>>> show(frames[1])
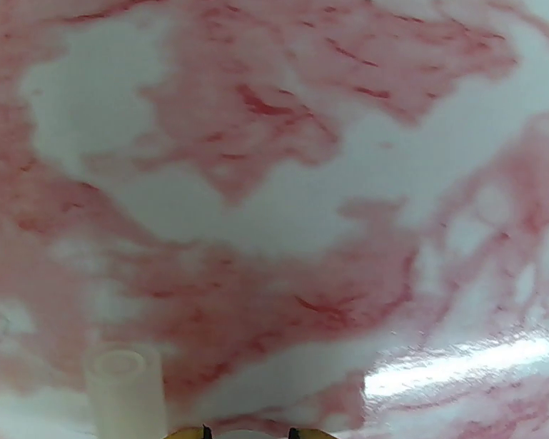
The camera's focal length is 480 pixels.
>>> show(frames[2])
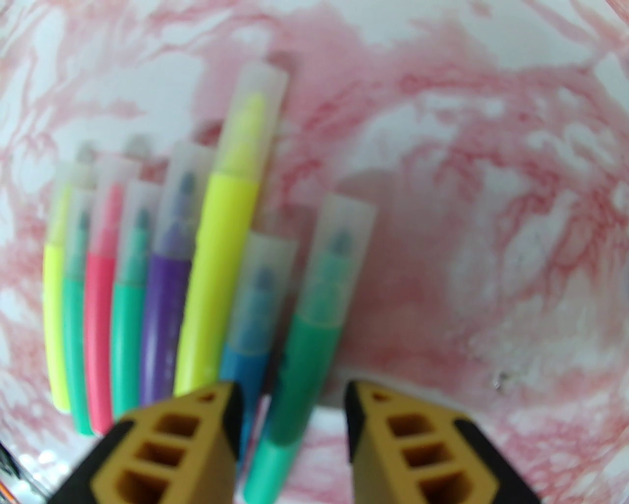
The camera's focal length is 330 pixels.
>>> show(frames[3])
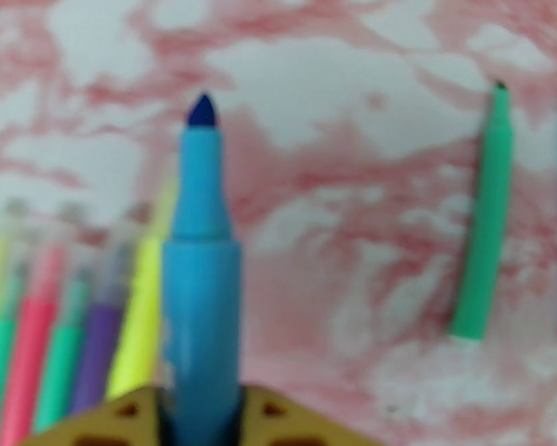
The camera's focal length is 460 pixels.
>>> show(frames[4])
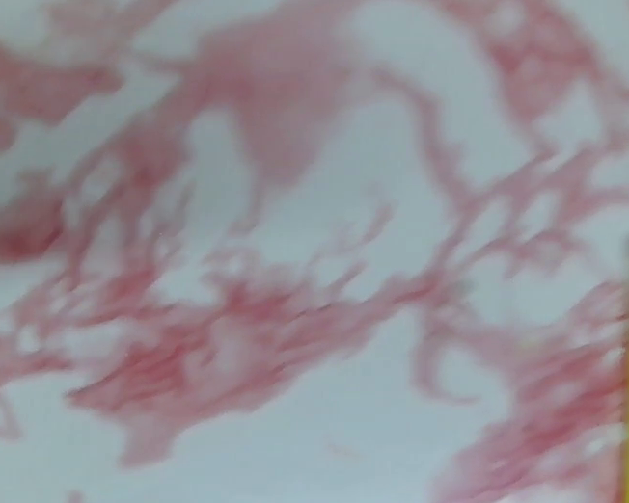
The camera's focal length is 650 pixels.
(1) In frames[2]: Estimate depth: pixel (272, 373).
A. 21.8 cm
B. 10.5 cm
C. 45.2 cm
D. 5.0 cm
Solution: B
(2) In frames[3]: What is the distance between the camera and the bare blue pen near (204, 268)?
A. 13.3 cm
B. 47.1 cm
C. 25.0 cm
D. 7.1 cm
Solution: D
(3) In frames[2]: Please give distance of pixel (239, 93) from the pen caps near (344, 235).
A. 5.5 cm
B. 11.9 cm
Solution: A
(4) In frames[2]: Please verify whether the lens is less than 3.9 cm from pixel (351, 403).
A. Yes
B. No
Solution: B
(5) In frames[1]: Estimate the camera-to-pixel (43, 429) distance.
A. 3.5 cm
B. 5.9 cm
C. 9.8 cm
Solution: C
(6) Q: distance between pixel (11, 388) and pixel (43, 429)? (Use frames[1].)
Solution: 1.3 cm
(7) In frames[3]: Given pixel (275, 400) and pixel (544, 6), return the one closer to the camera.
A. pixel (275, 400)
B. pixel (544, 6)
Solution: A
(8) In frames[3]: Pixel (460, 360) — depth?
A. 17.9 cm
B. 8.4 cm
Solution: A
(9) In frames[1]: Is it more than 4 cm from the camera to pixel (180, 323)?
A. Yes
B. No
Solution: A
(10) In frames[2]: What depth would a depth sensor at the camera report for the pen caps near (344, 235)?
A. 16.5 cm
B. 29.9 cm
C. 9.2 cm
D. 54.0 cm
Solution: C
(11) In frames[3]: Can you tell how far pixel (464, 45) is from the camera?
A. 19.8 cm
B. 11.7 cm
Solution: A
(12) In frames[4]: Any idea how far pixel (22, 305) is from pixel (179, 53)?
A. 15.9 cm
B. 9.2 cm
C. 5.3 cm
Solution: B
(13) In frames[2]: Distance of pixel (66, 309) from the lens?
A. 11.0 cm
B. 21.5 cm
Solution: A
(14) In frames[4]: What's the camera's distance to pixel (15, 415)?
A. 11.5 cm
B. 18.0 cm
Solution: B
